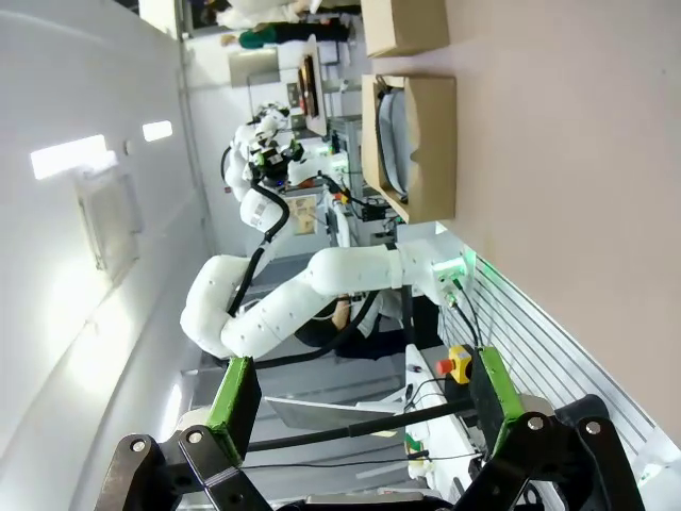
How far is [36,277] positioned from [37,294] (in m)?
0.098

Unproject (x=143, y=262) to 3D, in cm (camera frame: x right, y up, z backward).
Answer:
(-187.4, 0.2, -336.7)

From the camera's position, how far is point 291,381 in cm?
387.9

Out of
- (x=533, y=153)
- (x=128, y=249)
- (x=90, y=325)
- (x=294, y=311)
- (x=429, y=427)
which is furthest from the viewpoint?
(x=128, y=249)

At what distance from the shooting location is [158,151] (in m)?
3.969

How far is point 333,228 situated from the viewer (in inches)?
124.50

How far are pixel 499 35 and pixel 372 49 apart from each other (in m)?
0.296

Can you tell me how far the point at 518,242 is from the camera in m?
0.464

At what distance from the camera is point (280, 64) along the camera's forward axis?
4.961m

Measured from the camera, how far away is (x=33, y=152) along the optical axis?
1.743 meters

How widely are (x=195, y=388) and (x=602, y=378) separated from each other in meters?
3.970

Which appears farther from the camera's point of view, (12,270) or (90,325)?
(90,325)

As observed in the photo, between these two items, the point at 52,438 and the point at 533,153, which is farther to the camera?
the point at 52,438

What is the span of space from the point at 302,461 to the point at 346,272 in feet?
9.801

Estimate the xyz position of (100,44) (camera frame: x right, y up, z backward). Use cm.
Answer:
(-205.5, 186.8, -249.8)

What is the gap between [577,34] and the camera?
0.885 ft

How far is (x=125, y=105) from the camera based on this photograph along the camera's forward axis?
121.90 inches

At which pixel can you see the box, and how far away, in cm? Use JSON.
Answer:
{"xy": [431, 139], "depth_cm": 57.3}
